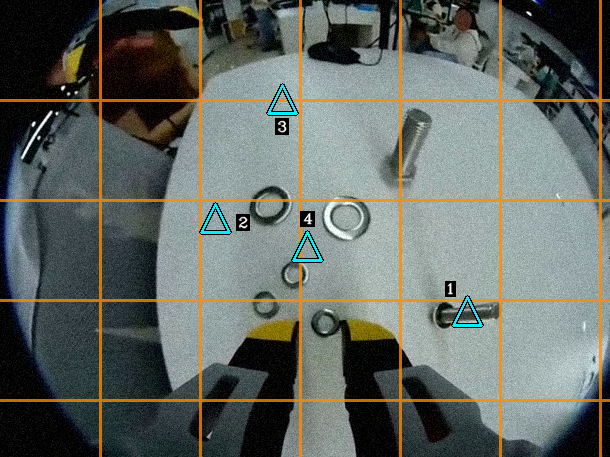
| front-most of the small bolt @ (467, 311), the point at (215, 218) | The small bolt @ (467, 311) |
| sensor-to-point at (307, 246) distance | 14.7 cm |
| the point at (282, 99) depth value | 23.0 cm |
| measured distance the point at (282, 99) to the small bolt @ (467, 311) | 29.7 cm |
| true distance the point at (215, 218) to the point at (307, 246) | 8.6 cm |
